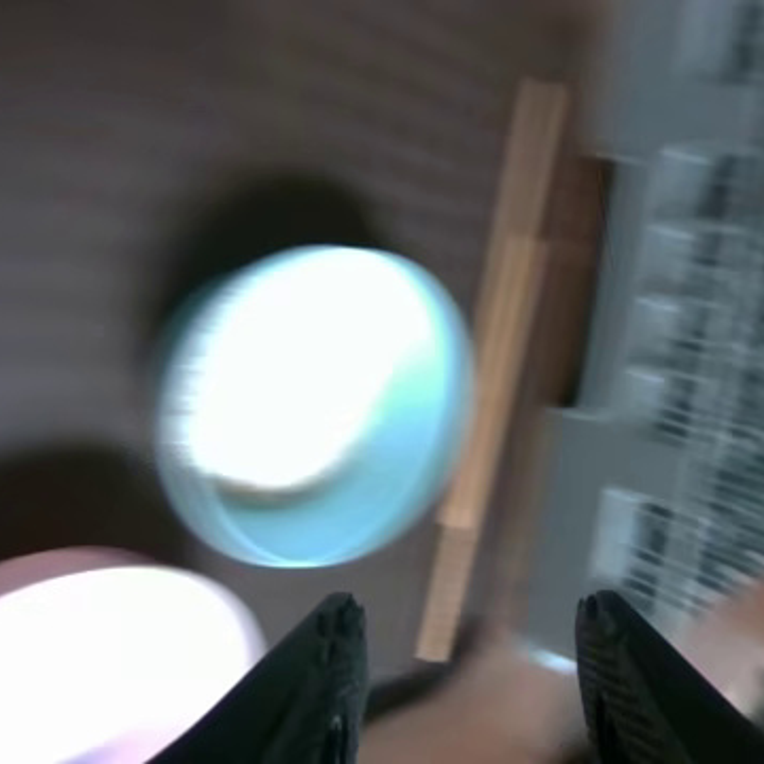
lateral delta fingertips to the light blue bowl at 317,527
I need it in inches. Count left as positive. 2.4
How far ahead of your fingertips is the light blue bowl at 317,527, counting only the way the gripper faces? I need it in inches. 6.1
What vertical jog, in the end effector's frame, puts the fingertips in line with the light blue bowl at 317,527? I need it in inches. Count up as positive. -4.1
